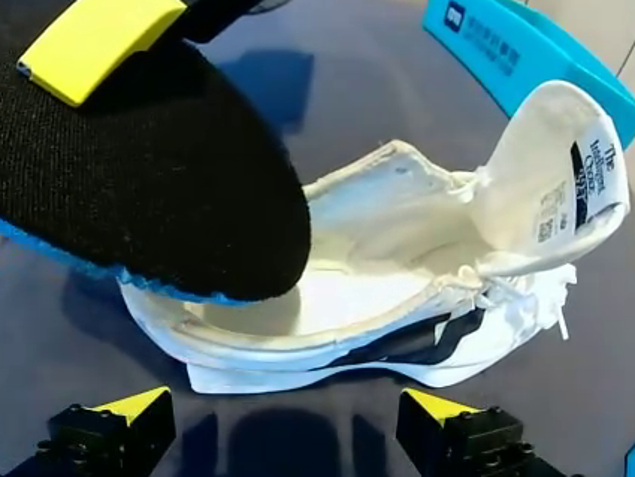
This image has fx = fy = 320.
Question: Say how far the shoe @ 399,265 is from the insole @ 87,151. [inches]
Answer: The 3D distance between the shoe @ 399,265 and the insole @ 87,151 comes to 7.1 inches.

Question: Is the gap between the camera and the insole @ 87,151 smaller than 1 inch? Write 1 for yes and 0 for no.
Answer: 0

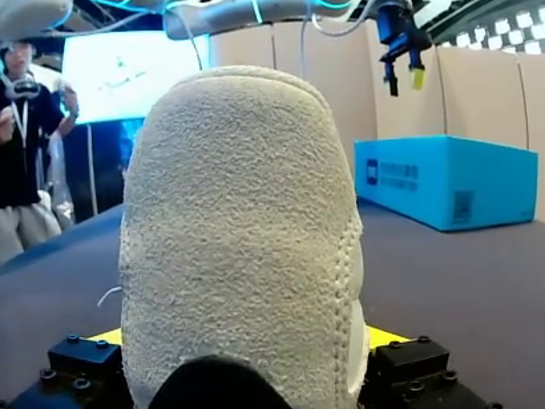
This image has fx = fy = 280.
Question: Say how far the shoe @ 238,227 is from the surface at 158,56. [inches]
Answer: The 3D distance between the shoe @ 238,227 and the surface at 158,56 comes to 78.6 inches.

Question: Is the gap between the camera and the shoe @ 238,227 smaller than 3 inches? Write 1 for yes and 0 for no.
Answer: 1

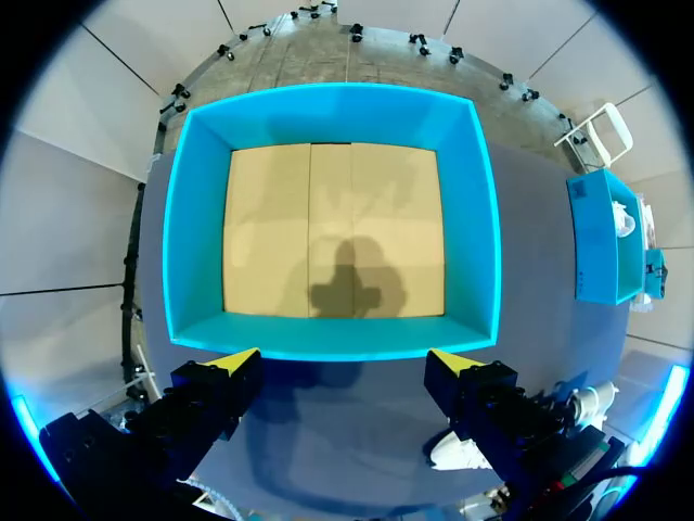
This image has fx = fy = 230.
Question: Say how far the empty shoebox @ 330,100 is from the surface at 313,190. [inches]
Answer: The 3D distance between the empty shoebox @ 330,100 and the surface at 313,190 comes to 5.6 inches.

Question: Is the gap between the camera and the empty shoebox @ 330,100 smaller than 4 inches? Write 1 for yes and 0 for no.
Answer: 0

